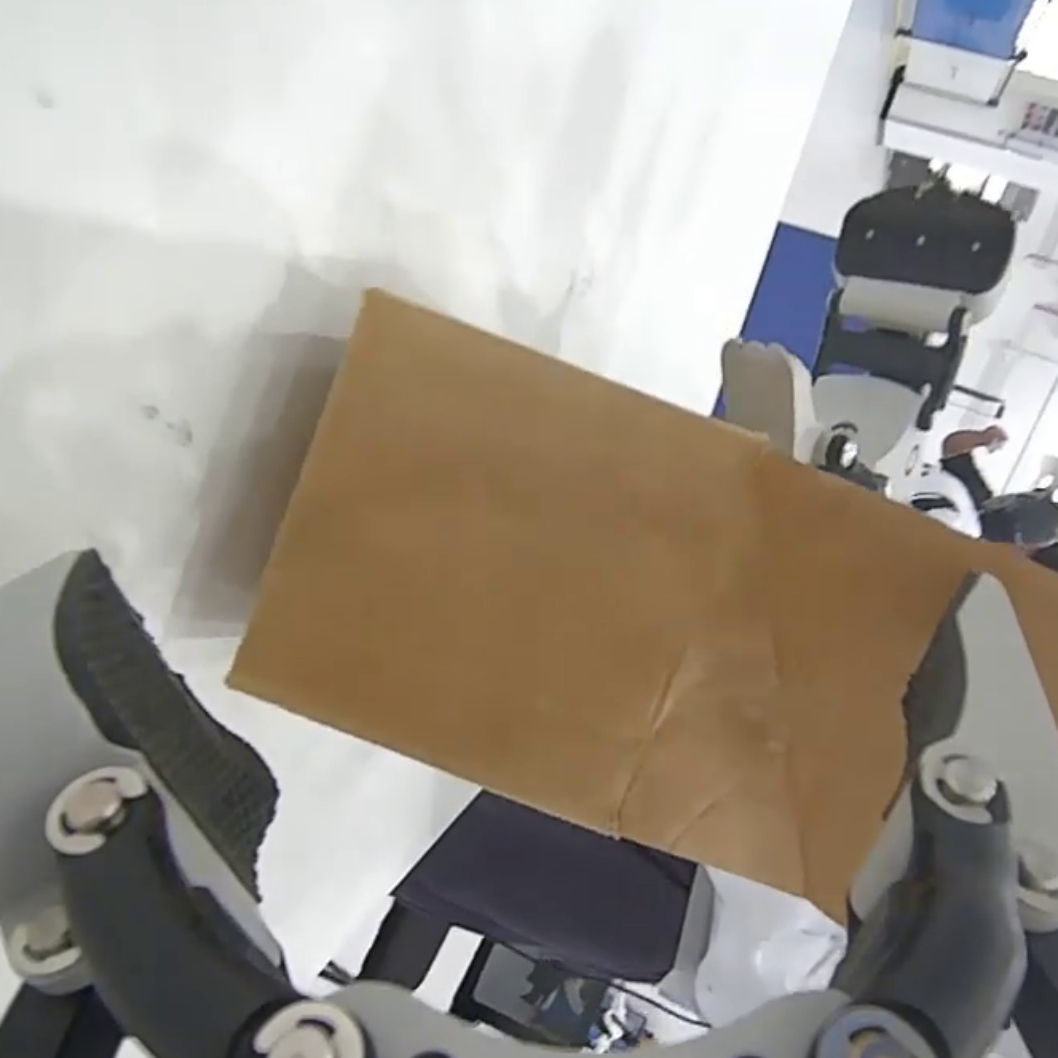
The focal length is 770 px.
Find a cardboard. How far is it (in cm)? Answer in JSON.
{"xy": [540, 580], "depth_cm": 15.3}
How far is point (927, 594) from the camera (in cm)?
14.6
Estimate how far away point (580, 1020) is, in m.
1.735
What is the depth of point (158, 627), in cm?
15.0
